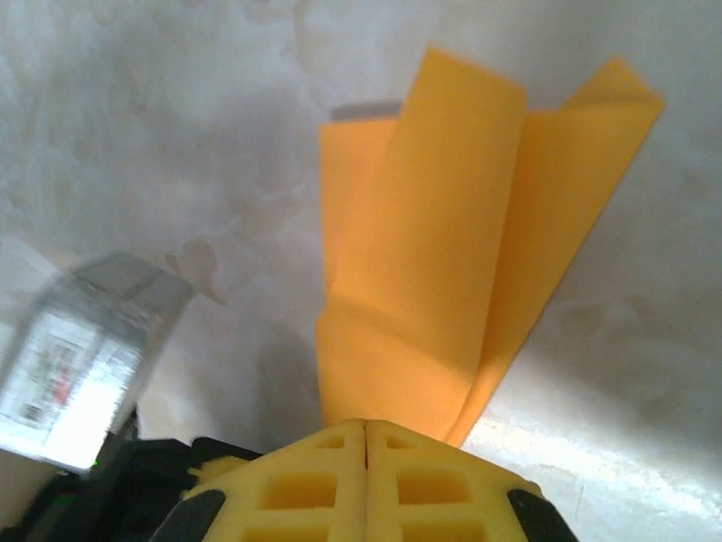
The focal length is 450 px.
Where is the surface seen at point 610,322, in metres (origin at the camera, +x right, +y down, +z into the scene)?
(0.054, 0.010, 0.095)

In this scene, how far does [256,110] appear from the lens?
151 mm

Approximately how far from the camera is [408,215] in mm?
117

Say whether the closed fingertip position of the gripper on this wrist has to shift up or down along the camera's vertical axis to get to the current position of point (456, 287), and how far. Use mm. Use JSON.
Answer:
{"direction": "up", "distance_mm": 32}

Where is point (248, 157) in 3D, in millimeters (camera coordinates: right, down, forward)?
(-40, -42, 158)

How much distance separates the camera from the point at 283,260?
0.15 metres

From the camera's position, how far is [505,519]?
0.06m

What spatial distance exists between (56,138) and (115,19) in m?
0.10

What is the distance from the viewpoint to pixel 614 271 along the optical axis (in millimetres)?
93

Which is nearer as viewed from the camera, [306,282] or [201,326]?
[306,282]

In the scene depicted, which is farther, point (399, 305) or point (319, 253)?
point (319, 253)

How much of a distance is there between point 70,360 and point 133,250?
13.8cm

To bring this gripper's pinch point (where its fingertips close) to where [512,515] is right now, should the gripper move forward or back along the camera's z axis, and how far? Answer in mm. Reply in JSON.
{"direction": "back", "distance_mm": 35}

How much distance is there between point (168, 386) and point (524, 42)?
21.0 centimetres

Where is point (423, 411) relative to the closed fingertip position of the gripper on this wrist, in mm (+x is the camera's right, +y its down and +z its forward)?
(17, 3, 31)

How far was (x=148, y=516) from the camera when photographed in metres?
0.12

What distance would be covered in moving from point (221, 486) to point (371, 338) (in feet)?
0.23

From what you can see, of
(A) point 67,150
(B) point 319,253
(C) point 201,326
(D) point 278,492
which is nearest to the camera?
(D) point 278,492

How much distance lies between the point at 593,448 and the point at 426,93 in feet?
0.31

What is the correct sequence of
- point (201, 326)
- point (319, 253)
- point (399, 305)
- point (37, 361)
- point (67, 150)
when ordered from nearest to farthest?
point (37, 361)
point (399, 305)
point (319, 253)
point (201, 326)
point (67, 150)

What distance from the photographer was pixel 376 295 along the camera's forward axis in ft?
0.42

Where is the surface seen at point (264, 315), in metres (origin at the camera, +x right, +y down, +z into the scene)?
(-0.036, 0.015, 0.166)

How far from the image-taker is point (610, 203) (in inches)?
3.59

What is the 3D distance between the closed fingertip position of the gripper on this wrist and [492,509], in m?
0.04

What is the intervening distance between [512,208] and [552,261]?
15mm

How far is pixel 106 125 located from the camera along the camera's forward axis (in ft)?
0.72

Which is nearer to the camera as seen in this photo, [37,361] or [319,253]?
[37,361]
